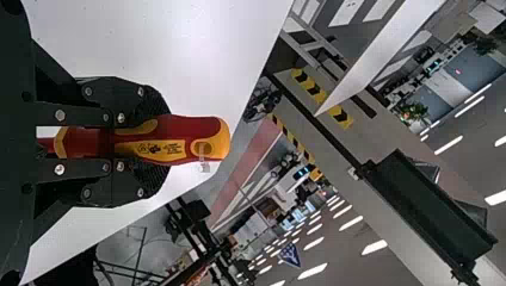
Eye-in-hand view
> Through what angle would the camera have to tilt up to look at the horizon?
16 deg.
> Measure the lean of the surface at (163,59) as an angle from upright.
90 deg.
